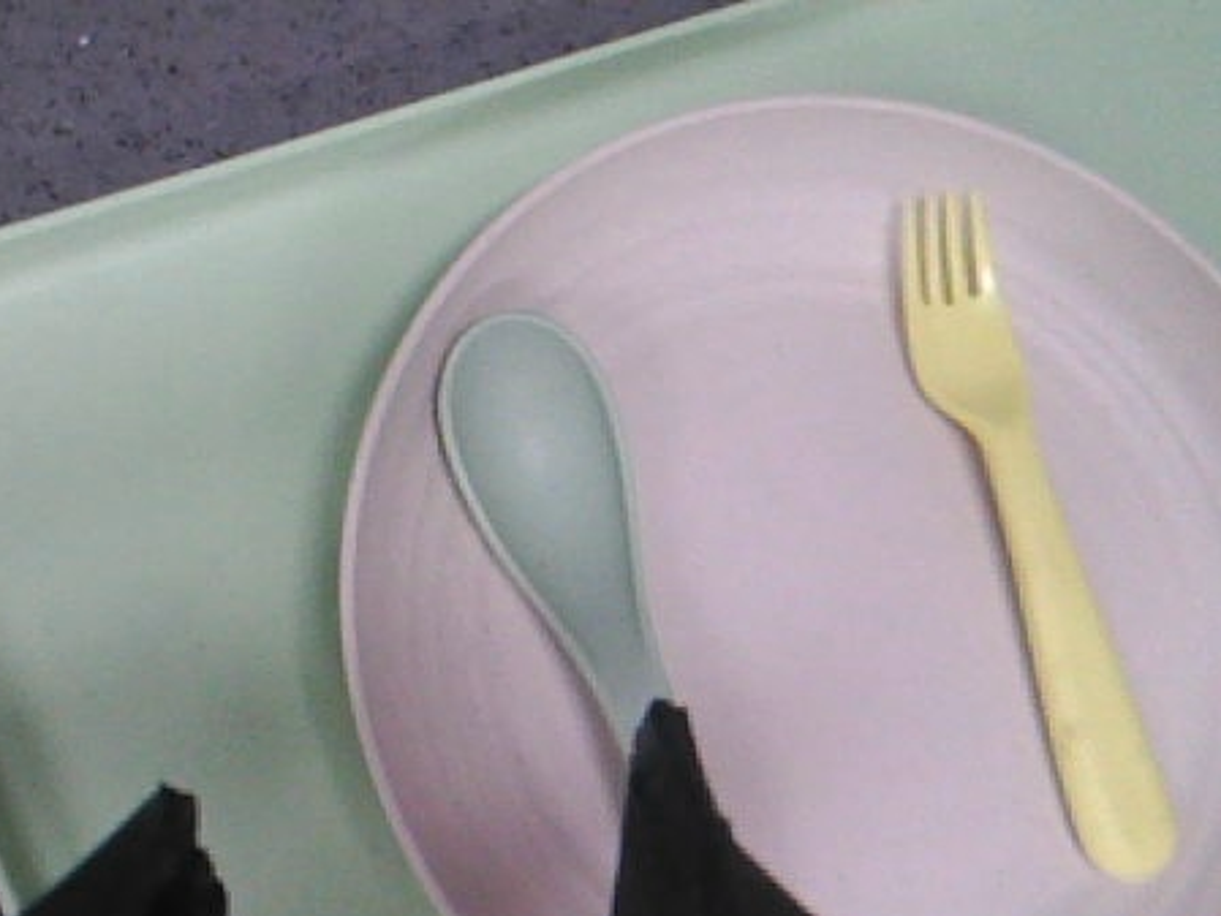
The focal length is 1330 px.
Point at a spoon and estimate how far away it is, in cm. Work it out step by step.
Location: (528, 414)
Edge pixels: (506, 313), (577, 670)
Apparent span = √((577 − 506)² + (670 − 313)²) = 364 px
Physical span ≈ 7.2 cm
Depth = focal length × physical span ÷ apparent span = 1330 × 7.2 ÷ 364 = 26.3 cm
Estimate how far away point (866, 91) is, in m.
0.321
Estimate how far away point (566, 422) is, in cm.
26.9
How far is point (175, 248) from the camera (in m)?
0.278
